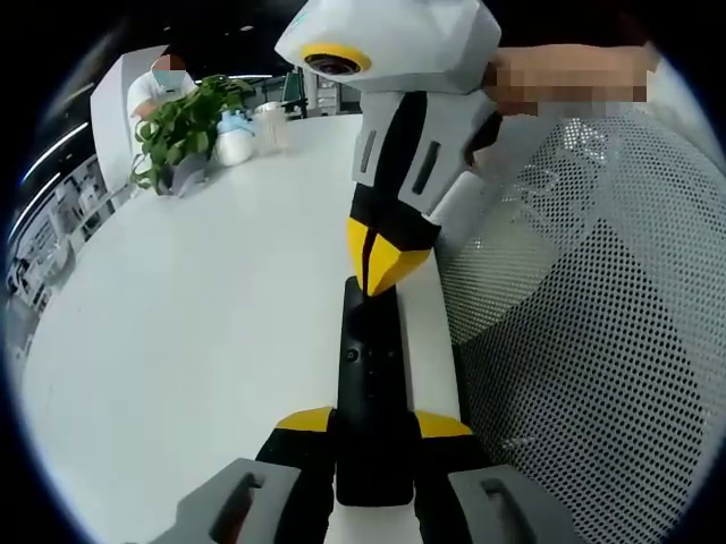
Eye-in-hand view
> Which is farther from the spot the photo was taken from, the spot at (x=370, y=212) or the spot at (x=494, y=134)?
The spot at (x=370, y=212)
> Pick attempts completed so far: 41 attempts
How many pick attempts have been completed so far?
So far, 41 pick attempts have been completed.
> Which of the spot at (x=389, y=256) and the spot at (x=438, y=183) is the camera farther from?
The spot at (x=389, y=256)
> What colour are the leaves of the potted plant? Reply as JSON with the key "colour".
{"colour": "green"}
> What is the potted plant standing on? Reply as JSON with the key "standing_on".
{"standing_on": "table"}
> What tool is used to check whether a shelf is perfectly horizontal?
A spirit level
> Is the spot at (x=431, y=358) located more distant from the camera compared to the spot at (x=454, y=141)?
Yep
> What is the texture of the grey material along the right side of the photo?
It is a mesh covered in many small holes.
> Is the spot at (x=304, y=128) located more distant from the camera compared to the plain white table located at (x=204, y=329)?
Yep
